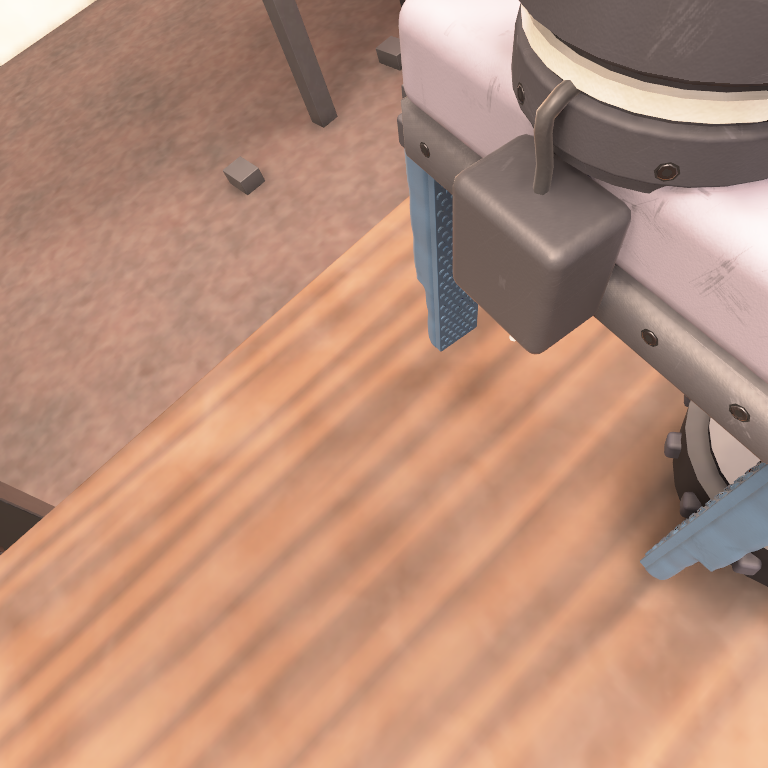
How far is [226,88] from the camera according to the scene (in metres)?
2.078

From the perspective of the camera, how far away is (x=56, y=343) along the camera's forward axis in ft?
5.328

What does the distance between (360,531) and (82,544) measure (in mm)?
162

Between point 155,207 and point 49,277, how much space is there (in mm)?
376

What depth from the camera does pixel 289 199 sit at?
1679mm

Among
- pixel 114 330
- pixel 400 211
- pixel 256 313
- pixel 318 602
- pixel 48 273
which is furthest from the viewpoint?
pixel 48 273

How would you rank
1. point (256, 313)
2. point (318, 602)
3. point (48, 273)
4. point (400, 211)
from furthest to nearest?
point (48, 273)
point (256, 313)
point (400, 211)
point (318, 602)

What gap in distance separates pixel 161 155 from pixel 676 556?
6.919ft

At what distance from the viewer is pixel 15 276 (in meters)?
1.833

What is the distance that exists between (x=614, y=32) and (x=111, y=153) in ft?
7.614

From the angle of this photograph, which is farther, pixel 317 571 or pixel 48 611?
pixel 48 611

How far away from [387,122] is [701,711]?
176.2cm

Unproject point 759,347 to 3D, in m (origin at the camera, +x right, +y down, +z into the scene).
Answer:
(0.068, -0.007, 0.109)

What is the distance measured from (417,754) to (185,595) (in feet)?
0.445

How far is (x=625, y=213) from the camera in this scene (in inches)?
4.51

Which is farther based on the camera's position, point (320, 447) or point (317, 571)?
point (320, 447)

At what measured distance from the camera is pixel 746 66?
0.264ft

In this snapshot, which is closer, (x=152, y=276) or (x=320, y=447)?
(x=320, y=447)

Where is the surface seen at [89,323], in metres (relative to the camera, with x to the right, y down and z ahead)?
(-0.805, -0.165, 1.631)

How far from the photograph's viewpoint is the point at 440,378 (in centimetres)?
32.7

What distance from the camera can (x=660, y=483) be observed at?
26.9cm

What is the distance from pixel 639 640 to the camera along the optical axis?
0.240 metres

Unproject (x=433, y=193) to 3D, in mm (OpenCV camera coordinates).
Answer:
(17, -66, 207)
